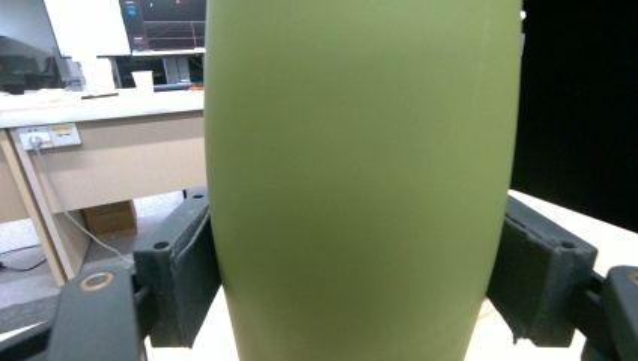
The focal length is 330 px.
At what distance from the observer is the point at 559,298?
0.067 m

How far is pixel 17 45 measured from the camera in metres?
3.587

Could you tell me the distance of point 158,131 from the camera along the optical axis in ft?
4.345

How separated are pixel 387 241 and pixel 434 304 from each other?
0.018m

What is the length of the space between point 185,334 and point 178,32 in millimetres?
1816

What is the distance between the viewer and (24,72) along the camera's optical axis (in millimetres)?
3674

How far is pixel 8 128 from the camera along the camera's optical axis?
1.110 meters

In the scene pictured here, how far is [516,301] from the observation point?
0.075m

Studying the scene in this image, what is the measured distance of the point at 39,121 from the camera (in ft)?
3.735

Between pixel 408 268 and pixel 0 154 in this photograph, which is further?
pixel 0 154

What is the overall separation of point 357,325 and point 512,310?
4.2 centimetres

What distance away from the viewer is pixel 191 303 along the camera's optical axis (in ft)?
0.238

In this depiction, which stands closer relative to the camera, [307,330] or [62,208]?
[307,330]

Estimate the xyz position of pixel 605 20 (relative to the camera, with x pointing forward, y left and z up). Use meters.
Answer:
(0.788, -0.695, 0.389)

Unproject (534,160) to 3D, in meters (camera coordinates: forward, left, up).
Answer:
(0.945, -0.629, 0.060)

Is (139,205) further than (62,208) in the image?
Yes

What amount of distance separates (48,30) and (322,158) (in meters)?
4.777

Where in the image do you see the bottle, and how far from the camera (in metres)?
[361,173], 0.052 metres
